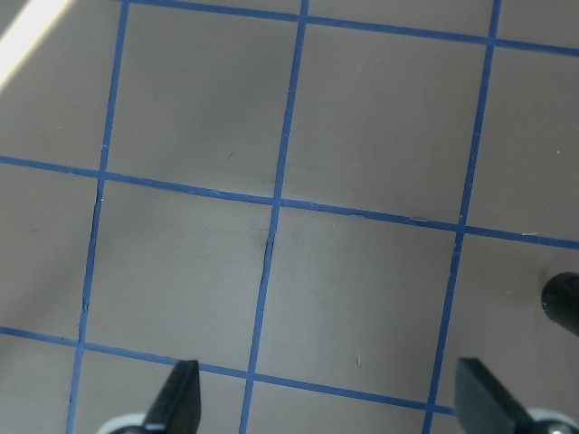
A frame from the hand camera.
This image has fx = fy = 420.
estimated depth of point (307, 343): 55.6 centimeters
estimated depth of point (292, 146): 54.8 centimeters
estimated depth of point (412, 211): 54.1 centimeters
